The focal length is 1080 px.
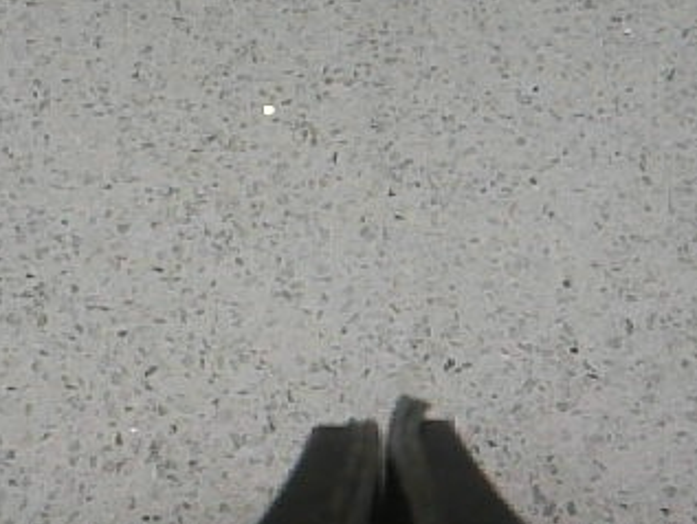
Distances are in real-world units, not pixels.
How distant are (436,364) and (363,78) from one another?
93 millimetres

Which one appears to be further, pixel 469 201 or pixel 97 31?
pixel 97 31

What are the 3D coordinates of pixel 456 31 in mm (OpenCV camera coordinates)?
(33, -71, 331)

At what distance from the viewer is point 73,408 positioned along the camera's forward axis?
27.6 centimetres

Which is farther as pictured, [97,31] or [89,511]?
[97,31]

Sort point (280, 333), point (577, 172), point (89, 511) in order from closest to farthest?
point (89, 511) < point (280, 333) < point (577, 172)

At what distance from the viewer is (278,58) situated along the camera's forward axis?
326 millimetres

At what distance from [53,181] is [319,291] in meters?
0.082

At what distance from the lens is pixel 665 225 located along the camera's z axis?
301 mm

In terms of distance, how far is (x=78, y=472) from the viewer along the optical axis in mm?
269

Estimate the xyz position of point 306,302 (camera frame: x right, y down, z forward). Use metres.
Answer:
(-0.011, 0.011, 0.290)

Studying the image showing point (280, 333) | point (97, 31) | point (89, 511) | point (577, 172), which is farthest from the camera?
point (97, 31)

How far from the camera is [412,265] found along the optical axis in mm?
295

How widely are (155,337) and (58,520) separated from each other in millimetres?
51

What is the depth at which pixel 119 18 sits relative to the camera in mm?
332

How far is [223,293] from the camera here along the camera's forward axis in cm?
29.0

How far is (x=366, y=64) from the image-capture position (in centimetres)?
32.5

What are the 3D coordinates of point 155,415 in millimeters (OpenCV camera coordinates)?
(-49, 39, 275)

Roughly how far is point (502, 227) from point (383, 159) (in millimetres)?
40

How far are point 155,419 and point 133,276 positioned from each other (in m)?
0.041

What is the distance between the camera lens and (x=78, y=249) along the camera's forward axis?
0.972ft

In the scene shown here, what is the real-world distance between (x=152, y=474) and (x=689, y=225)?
160 mm

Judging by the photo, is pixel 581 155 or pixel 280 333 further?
pixel 581 155
